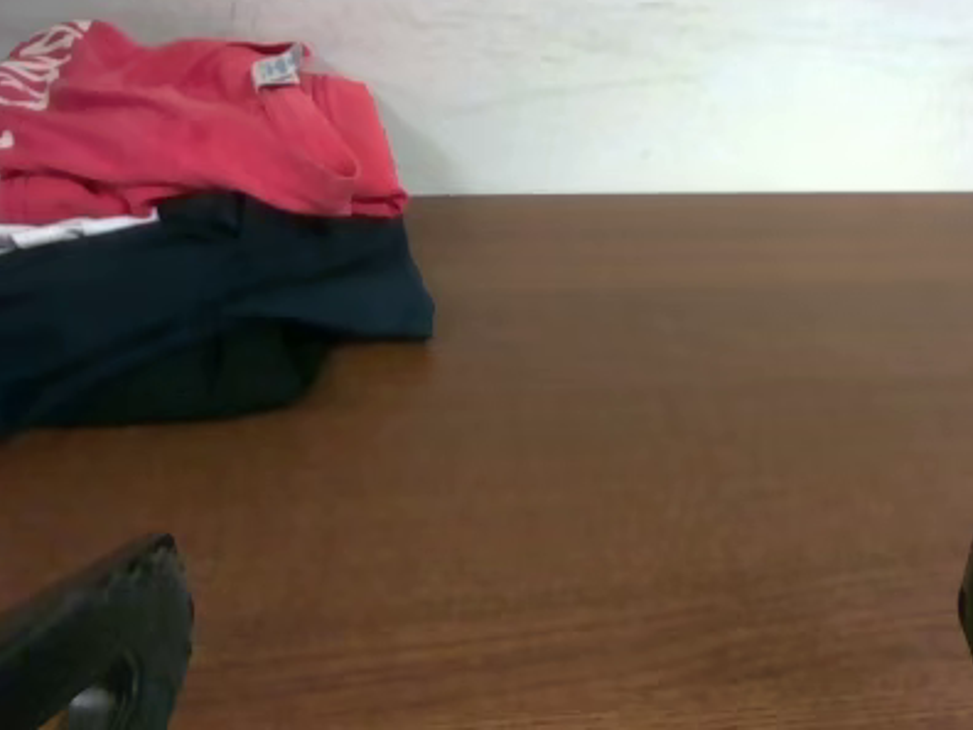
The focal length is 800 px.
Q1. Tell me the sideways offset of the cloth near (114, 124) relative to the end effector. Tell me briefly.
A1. 23.2 cm left, approximately.

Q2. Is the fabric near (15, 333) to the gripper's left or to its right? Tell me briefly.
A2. Left, judging by the image.

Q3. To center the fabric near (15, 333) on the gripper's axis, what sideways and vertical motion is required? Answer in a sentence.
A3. The gripper should go 24.9 cm left and 9.8 cm down.

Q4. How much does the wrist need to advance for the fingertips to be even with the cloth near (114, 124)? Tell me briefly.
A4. Roughly 31.7 cm ahead of the tips.

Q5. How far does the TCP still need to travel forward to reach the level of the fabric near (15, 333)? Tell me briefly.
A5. 23.2 cm or so.

